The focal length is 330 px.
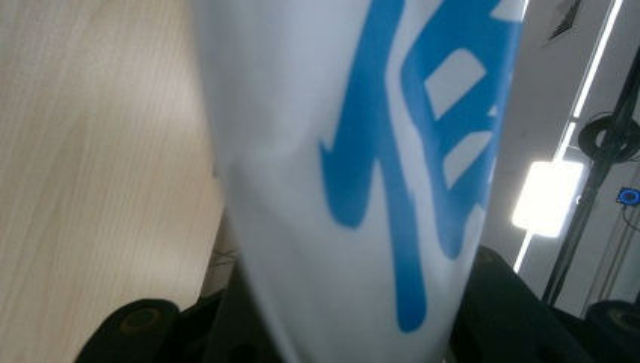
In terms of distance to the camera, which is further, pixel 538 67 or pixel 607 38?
pixel 538 67

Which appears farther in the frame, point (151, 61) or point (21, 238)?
point (151, 61)

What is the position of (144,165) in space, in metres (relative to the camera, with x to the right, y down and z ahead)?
(-0.139, -0.012, 0.259)

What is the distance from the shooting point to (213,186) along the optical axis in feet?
1.450

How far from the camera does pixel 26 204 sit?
162 mm

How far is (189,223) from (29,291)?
215 millimetres

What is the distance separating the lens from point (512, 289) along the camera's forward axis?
0.064m

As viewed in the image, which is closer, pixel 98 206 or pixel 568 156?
pixel 98 206

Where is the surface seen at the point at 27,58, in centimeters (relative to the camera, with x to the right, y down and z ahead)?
(-12.7, -5.4, 14.2)

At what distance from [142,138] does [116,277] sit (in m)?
0.118

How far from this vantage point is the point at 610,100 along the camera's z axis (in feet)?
5.740

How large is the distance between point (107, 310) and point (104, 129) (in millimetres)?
160

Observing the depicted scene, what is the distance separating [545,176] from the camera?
1.818 metres

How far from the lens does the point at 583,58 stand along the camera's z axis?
1.869 metres

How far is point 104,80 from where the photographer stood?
0.624 ft

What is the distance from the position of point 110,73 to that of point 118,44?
17mm

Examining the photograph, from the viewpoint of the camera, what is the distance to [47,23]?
146 millimetres

